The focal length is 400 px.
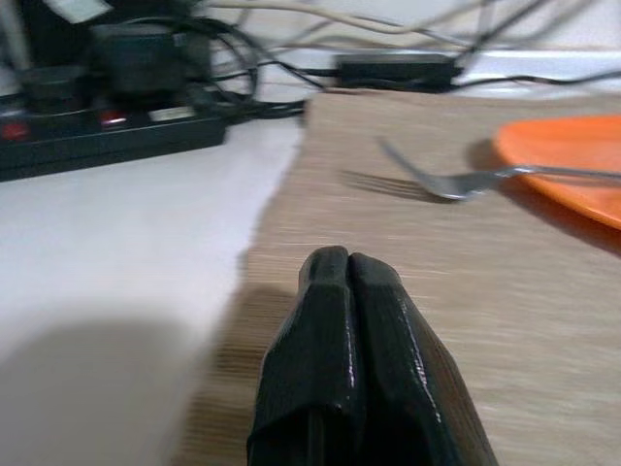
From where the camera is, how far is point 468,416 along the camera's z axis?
6.0 centimetres

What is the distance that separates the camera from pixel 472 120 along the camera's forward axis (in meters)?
0.324

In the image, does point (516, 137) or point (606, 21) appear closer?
point (516, 137)

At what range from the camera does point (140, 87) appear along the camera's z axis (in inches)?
9.65

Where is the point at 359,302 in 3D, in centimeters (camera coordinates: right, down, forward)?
(0.8, 1.3, 7.4)

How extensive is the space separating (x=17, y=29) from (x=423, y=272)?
38.6 cm

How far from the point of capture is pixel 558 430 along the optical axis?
0.095 metres

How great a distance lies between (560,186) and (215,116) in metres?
0.215

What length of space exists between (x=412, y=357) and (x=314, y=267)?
1.35 inches

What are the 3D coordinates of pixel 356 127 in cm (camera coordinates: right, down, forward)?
(3.2, -8.3, 30.4)

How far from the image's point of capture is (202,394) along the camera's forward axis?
11.2cm

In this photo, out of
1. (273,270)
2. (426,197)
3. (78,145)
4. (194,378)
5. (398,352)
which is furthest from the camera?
(78,145)

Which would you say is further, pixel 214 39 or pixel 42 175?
pixel 214 39

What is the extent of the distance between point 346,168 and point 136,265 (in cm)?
12.8

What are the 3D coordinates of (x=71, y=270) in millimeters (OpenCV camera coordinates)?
(-102, 15, 163)

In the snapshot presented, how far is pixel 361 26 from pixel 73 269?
41.2 cm

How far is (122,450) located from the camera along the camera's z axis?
10.0cm

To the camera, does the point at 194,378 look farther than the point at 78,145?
No

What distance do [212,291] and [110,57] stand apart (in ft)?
0.558

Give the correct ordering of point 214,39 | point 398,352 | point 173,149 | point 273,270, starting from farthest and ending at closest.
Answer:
1. point 214,39
2. point 173,149
3. point 273,270
4. point 398,352

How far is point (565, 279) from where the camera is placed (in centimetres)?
14.5

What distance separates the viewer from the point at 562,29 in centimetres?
46.4

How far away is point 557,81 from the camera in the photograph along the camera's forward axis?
0.469 metres
